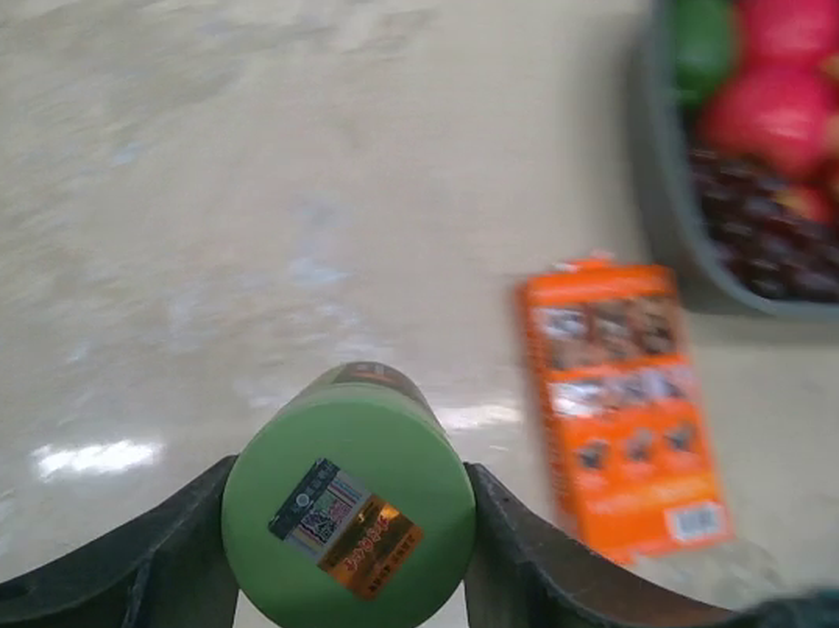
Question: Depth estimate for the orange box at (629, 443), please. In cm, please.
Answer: Estimated at 35.9 cm.

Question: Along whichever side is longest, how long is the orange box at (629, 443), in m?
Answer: It's 0.182 m long.

